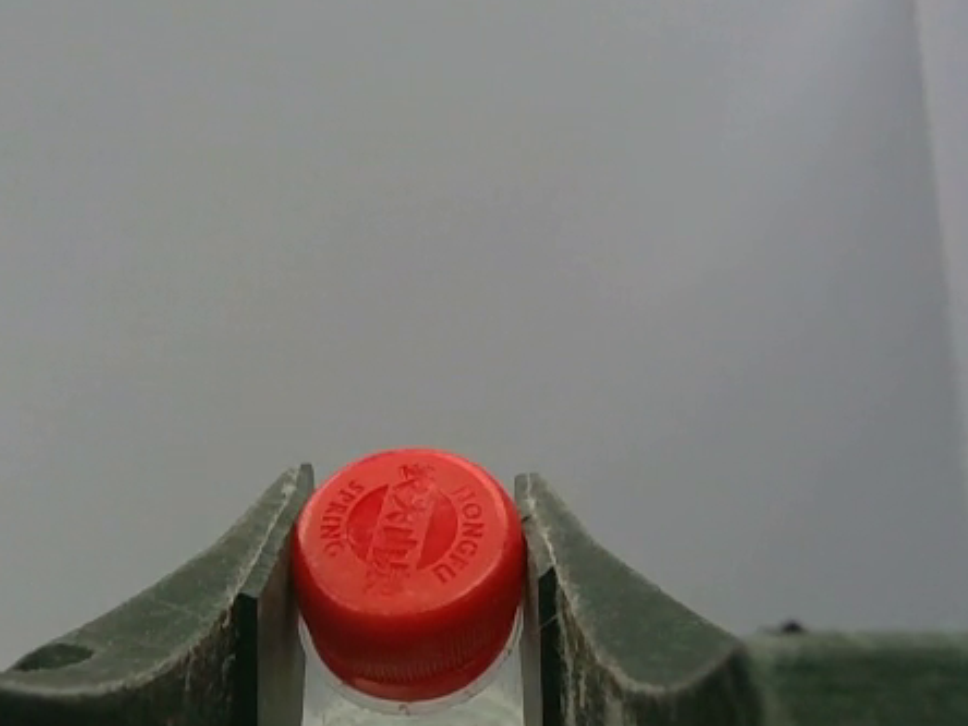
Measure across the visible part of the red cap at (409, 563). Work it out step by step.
Physical span: about 3.4 cm
Edges: (409, 450), (409, 700)
Span in the image = 700 - 450 = 250 px
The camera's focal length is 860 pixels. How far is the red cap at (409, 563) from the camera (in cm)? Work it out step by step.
Distance = focal length * physical span / span in the image = 860 * 3.4 / 250 = 11.7 cm
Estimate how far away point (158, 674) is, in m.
0.066
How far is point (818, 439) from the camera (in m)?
0.627
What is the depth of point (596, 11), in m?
0.575
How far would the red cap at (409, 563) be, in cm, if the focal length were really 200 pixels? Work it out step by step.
Distance = focal length * physical span / span in the image = 200 * 3.4 / 250 = 2.7 cm
